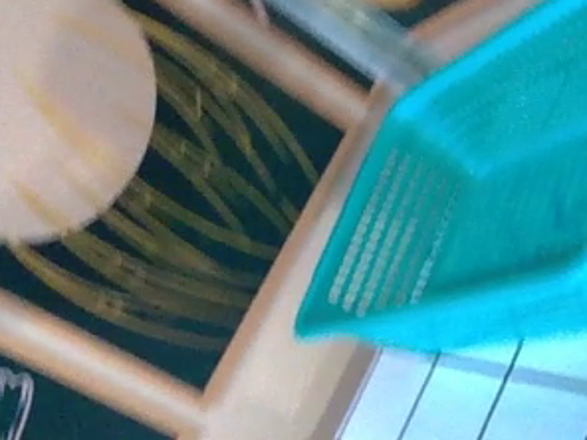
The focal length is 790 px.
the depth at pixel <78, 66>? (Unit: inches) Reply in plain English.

The z-distance from the camera to pixel <78, 66> is 29.2 in.

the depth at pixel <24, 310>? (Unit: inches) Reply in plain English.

The z-distance from the camera to pixel <24, 310> is 28.1 in.

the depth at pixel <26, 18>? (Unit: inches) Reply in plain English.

The z-distance from the camera to pixel <26, 18> is 28.6 in.

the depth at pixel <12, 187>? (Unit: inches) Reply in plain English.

The z-distance from the camera to pixel <12, 187> is 28.2 in.

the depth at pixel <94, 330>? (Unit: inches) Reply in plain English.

The z-distance from the camera to pixel <94, 330> is 28.8 in.

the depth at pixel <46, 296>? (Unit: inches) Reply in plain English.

The z-distance from the camera to pixel <46, 296> is 28.4 in.

